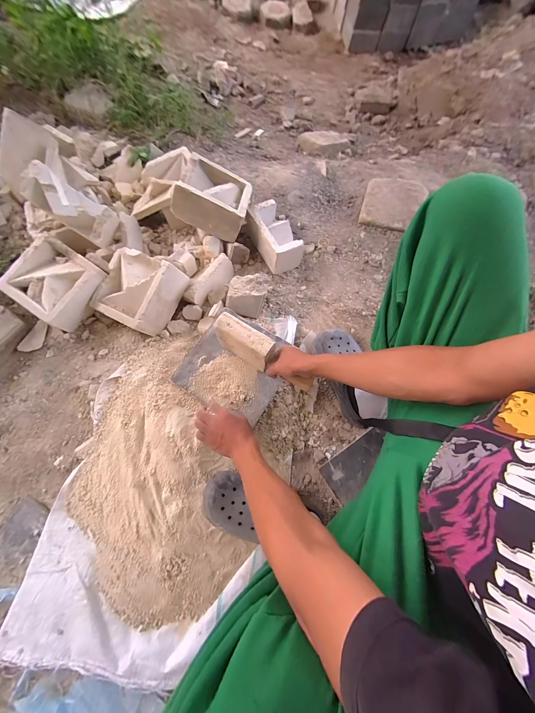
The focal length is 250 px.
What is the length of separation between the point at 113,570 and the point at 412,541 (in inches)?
24.03

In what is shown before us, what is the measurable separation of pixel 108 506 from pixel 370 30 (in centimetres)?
278.0

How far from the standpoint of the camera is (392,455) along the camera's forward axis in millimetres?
378

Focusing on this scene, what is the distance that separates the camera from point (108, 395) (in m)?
0.653

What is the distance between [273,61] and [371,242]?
1707 millimetres

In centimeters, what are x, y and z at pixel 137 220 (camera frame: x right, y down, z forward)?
(-42.4, -44.0, 82.4)

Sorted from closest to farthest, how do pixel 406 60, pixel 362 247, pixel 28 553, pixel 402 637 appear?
pixel 402 637, pixel 28 553, pixel 362 247, pixel 406 60

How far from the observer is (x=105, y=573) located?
1.772 feet

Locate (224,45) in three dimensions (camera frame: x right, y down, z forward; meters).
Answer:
(-0.262, -1.872, 1.529)

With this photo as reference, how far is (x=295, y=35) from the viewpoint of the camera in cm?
164.3

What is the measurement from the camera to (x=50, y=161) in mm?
781

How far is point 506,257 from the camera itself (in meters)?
0.326

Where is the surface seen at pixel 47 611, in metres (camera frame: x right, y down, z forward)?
(-0.452, 0.524, 0.518)

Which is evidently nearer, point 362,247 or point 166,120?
point 362,247

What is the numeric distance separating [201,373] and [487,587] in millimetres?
570

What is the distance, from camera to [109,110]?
3.125ft

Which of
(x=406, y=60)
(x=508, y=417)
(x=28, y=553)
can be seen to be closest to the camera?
(x=508, y=417)

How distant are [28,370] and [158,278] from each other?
0.453m

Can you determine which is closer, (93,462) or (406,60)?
(93,462)

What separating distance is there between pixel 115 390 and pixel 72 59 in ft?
4.559

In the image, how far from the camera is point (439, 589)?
0.867 ft

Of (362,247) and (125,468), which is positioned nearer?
(125,468)

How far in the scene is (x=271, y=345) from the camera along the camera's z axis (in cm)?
54.9
